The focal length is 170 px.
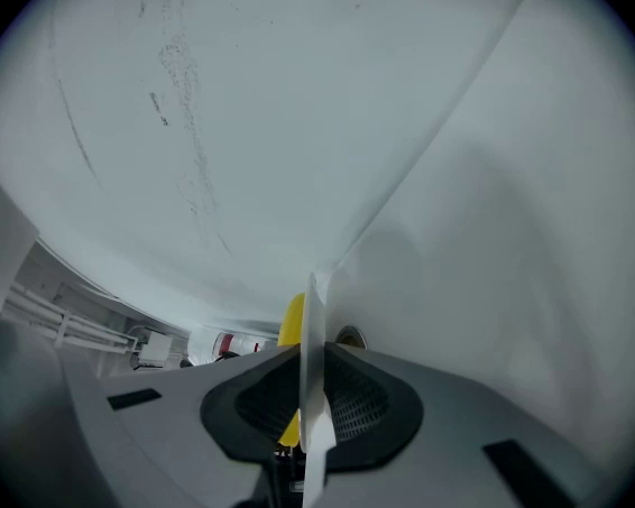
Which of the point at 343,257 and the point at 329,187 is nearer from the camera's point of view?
the point at 329,187

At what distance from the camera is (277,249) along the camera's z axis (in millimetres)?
198

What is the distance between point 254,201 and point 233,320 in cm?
64.4

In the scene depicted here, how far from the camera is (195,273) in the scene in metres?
0.276

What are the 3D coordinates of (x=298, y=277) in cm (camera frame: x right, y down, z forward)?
(-2.8, 3.6, 25.6)

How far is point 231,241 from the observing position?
191 millimetres

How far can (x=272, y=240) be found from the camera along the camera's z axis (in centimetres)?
18.4

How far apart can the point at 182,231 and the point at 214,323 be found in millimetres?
865

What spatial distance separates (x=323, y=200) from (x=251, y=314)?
476 millimetres

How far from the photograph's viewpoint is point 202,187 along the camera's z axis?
0.128m

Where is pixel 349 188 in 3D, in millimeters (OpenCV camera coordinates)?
(25, -50, 126)

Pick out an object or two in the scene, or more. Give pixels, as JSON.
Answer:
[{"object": "plate", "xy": [314, 345]}, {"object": "corn", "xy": [292, 315]}]

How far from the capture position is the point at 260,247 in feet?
0.645

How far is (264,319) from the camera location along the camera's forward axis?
53.1 cm

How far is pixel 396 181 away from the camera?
0.114 m

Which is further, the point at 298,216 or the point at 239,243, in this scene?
the point at 239,243

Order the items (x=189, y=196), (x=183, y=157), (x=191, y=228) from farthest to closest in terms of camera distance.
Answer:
1. (x=191, y=228)
2. (x=189, y=196)
3. (x=183, y=157)

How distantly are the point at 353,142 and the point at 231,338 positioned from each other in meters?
1.255
